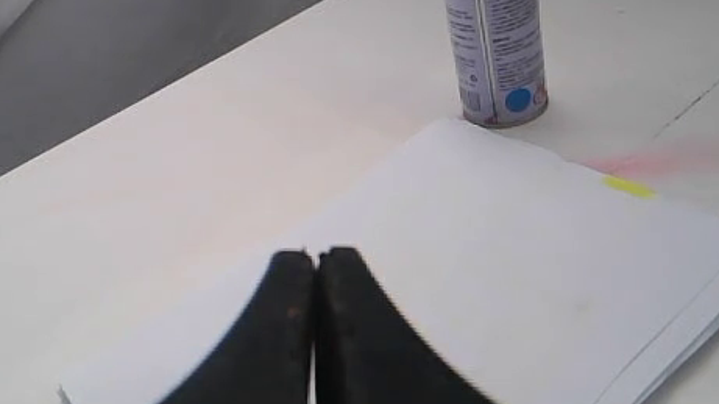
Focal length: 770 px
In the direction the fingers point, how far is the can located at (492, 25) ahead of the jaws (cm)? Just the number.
38.7
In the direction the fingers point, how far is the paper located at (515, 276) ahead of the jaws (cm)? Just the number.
25.5
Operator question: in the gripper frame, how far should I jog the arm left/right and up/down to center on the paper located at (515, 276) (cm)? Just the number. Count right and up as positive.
[10.8, -14.4]
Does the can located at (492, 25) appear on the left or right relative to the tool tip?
right
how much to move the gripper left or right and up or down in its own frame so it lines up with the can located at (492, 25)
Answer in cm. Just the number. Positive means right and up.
[11.6, -3.9]
